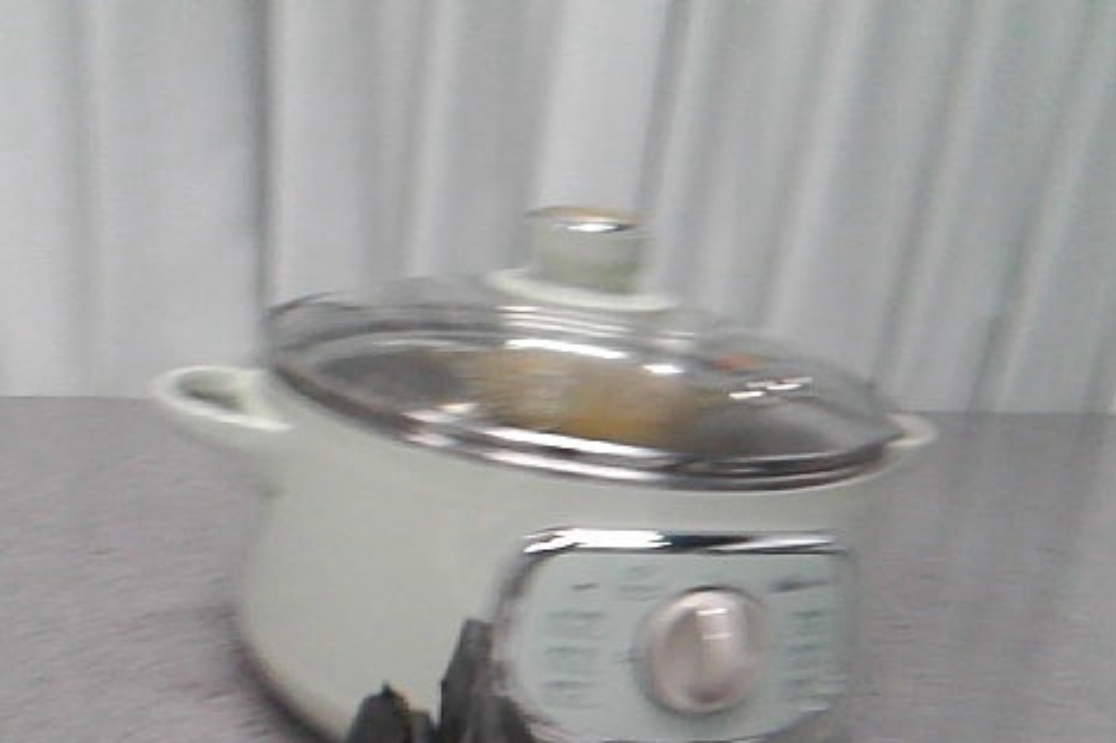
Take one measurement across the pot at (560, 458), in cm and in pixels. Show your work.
True size ≈ 25.3 cm
Edges: (167, 373), (856, 598)
Size in pixels = √((856 − 167)² + (598 − 373)²) = 725 px
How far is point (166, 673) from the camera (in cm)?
46.3
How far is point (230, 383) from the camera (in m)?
0.442
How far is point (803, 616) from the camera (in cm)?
36.1
